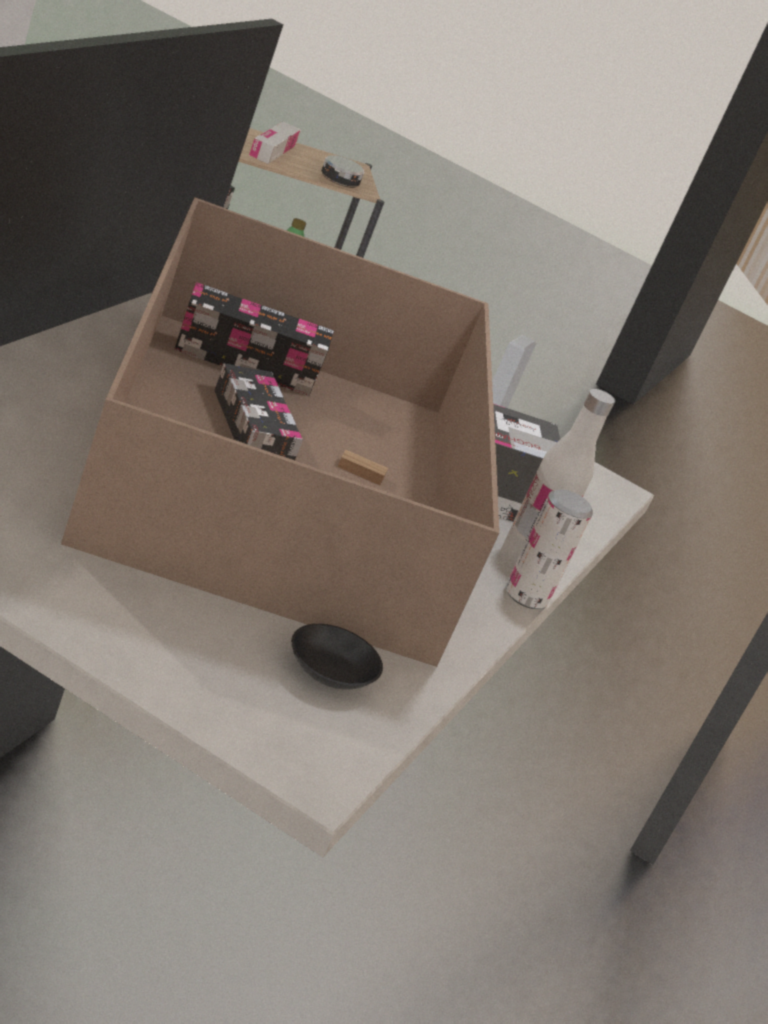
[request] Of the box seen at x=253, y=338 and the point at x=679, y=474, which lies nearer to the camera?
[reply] The box seen at x=253, y=338
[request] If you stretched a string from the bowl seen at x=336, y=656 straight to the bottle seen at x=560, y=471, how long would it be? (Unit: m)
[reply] Roughly 0.38 m
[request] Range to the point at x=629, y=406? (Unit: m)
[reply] Roughly 5.01 m
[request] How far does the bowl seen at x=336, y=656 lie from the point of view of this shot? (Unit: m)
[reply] Roughly 1.61 m
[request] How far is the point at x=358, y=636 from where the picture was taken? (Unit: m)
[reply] Roughly 1.62 m
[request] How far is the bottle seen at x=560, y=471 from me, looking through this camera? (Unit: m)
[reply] Roughly 1.83 m
